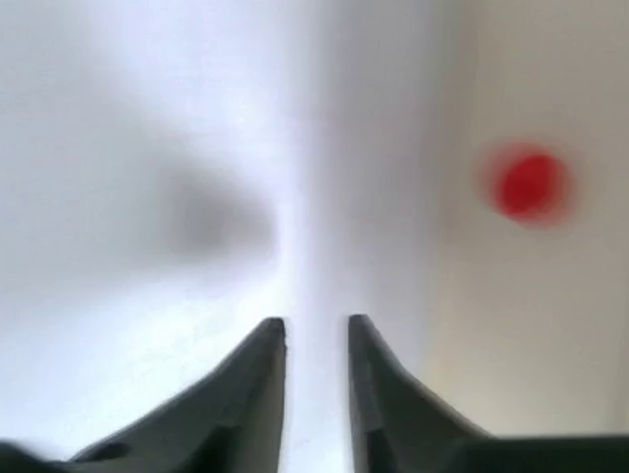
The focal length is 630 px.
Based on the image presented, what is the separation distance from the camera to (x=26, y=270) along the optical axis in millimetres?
149

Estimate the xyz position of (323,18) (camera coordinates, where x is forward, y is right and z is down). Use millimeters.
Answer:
(158, 2, -54)

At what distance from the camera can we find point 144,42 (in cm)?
14.4

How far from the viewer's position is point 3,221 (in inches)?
5.67

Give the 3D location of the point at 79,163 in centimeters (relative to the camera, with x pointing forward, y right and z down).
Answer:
(14.7, -5.4, -1.7)

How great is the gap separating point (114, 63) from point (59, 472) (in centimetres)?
12.0

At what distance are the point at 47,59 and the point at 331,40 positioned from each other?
2.63 inches

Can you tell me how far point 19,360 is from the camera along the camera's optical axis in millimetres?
156

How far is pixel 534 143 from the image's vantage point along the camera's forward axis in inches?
6.29

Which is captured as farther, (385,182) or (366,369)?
(385,182)

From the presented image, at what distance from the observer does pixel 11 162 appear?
141 mm

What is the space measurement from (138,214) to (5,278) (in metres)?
0.03

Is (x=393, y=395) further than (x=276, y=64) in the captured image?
No

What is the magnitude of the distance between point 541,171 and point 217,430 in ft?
0.37

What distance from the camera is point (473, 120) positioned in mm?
182

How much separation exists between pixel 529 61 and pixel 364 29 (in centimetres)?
4.3

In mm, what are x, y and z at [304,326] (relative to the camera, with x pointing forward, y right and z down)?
(185, -3, 26)

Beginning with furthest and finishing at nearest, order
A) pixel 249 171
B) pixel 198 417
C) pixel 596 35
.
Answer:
1. pixel 249 171
2. pixel 596 35
3. pixel 198 417

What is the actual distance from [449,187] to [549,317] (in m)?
0.05

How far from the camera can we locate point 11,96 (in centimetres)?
13.7

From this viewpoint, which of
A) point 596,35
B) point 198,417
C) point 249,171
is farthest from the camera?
point 249,171

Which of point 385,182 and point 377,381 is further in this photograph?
point 385,182

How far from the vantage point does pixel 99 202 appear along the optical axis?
15.1 cm
